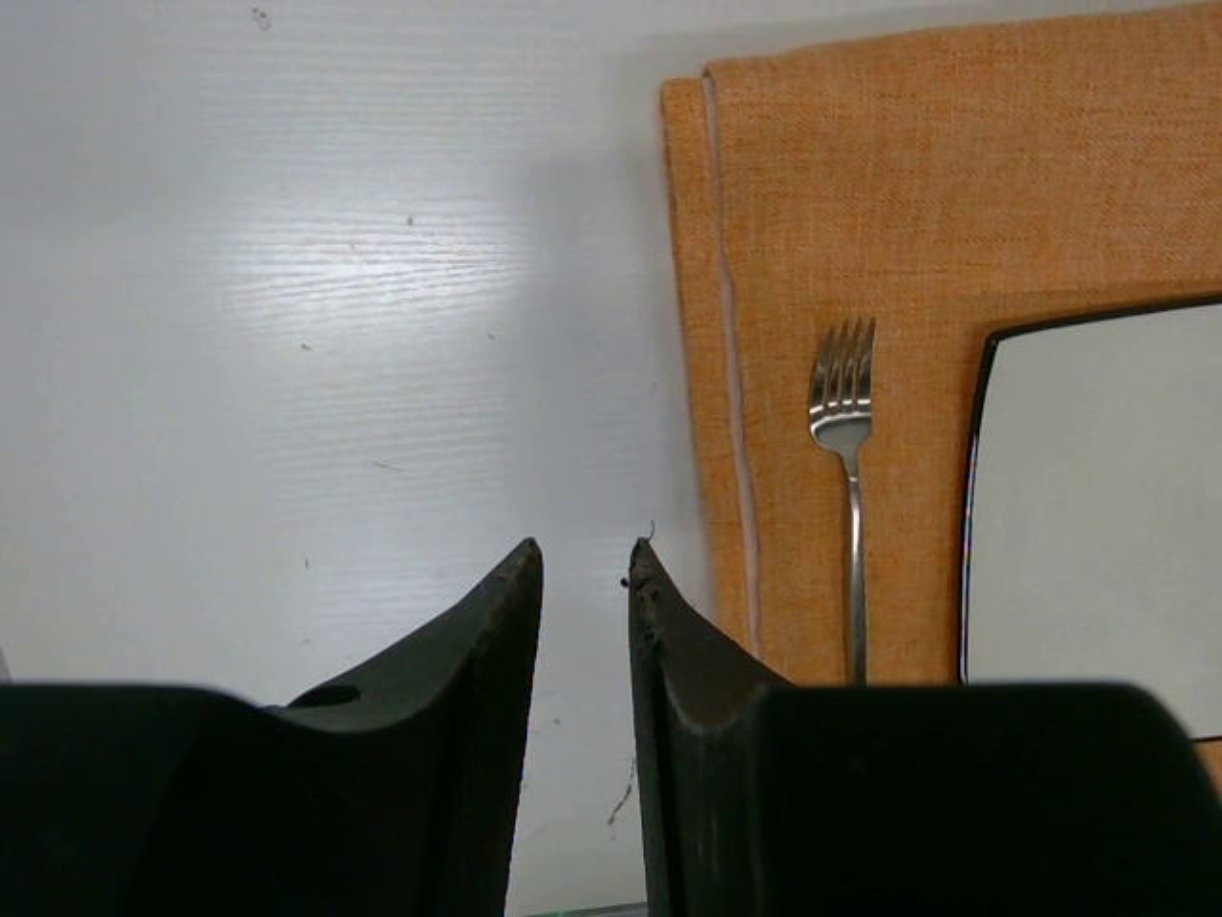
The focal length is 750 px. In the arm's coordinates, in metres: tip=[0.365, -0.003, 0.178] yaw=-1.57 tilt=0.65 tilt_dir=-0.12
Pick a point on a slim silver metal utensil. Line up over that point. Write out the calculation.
Slim silver metal utensil: pixel (837, 409)
Spot straight below the gripper: (562, 411)
Offset right in the image: about 0.113 m
Offset up in the image: about 0.001 m
Image right, in the arm's axes = (cos(yaw), sin(yaw)) = (cos(-1.57), sin(-1.57)) = (0.001, -1.000)
Image up, in the arm's axes = (-sin(yaw), cos(yaw)) = (1.000, 0.001)
Move = offset right * image right + offset up * image up = 0.113 * (0.001, -1.000) + 0.001 * (1.000, 0.001) = (0.001, -0.113) m
Goal = tip + move = (0.365, -0.003) + (0.001, -0.113) = (0.366, -0.116) m
Distance to move = sqrt(0.001^2 + (-0.113)^2) = 0.113 m
Lined up before the move (within 0.02 m)? 0.113 >= 0.02, so no
